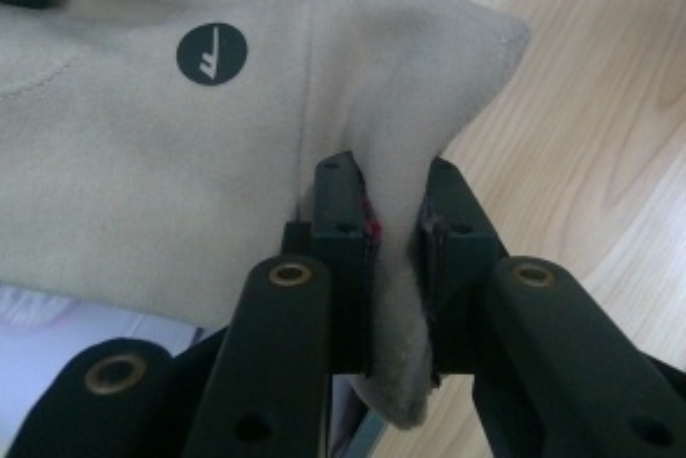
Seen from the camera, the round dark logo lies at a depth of 117 millimeters.
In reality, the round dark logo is 15 millimeters wide.
